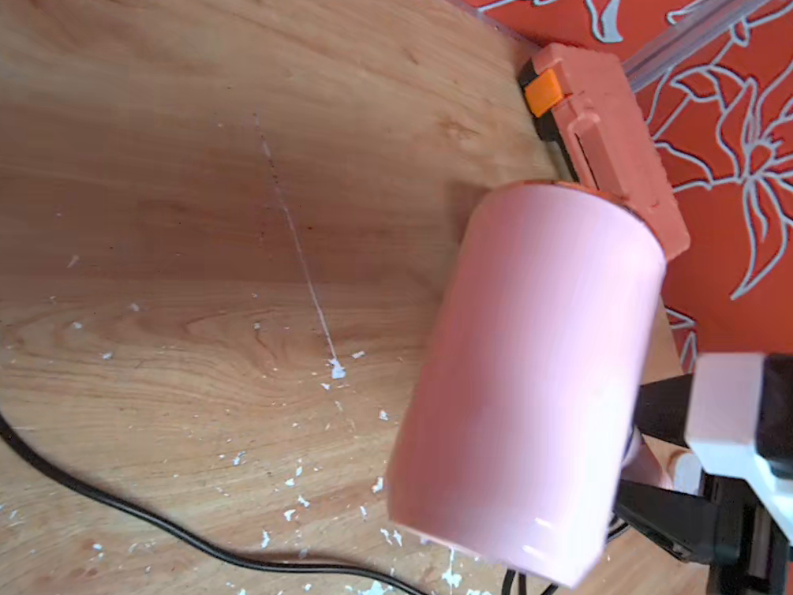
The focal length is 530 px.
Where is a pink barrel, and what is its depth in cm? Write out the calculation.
Pixel: (517, 419)
Edges: (479, 556), (598, 195)
Size in pixels = √((598 − 479)² + (556 − 195)²) = 380 px
Real size ≈ 10.8 cm
Depth = focal length × real size / size in pixels = 530 × 10.8 / 380 = 15.1 cm
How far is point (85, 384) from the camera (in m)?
0.25
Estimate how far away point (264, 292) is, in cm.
32.9
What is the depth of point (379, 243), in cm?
40.7
